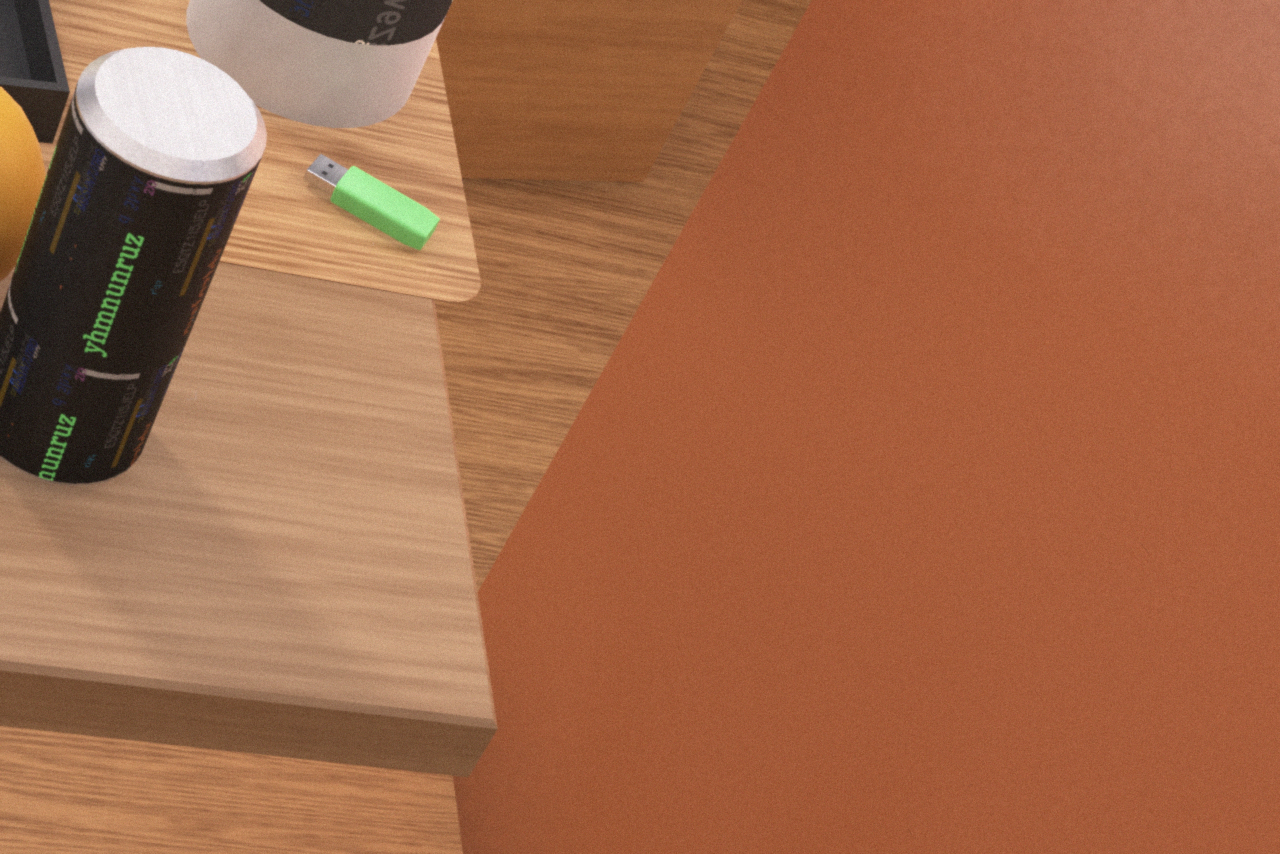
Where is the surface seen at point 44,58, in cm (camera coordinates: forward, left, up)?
(87.4, 20.1, 12.4)

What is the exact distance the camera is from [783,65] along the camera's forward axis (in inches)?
58.09

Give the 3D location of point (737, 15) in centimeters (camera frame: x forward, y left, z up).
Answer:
(259.4, -9.8, 41.2)

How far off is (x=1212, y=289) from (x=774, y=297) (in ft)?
1.35

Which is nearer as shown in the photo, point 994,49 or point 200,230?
point 200,230

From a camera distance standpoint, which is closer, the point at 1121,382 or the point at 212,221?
the point at 212,221

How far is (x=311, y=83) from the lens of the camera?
0.92 meters

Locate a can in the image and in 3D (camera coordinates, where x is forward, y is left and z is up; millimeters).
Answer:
(120,259), at (707, 142, 46)

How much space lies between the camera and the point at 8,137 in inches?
30.12

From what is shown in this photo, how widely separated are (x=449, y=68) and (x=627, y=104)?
19.0 centimetres

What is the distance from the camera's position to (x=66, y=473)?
0.77 meters

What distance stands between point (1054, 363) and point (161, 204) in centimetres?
56.4

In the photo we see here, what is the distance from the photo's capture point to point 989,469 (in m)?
1.20

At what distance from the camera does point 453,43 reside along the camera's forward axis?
210.4 centimetres

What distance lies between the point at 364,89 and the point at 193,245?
0.23 m

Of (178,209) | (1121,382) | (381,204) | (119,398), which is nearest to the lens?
(178,209)

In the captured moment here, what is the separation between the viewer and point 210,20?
927 mm

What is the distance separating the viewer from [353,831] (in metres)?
1.72
